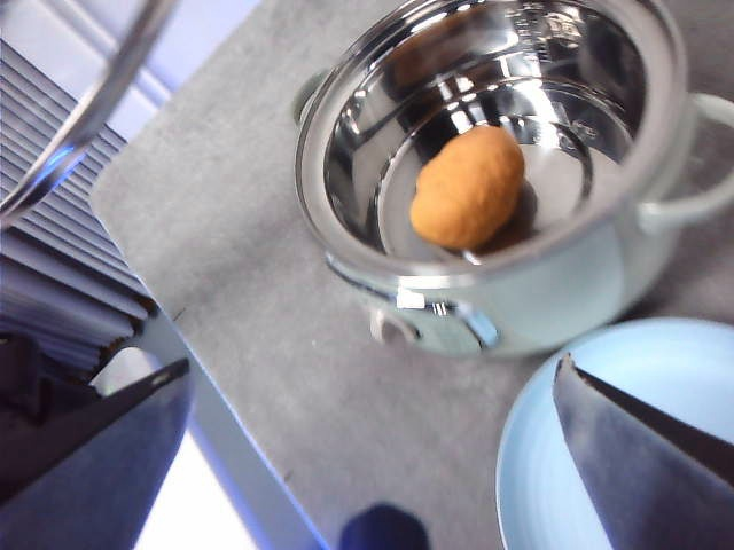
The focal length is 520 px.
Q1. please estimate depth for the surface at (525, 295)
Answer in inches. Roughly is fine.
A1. approximately 11 in

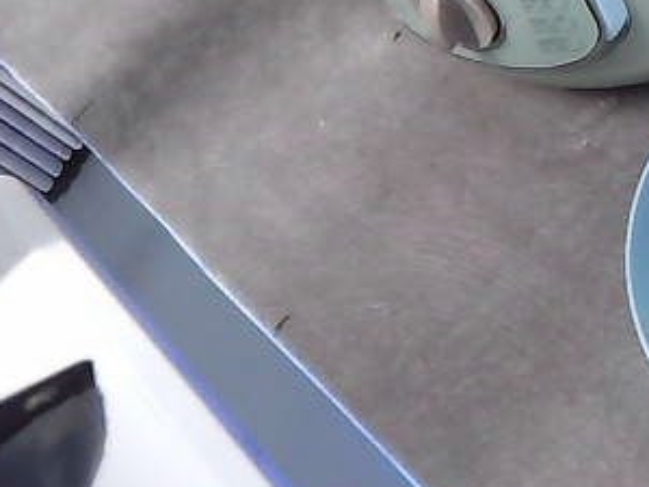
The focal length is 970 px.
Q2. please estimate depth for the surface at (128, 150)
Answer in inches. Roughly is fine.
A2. approximately 22 in

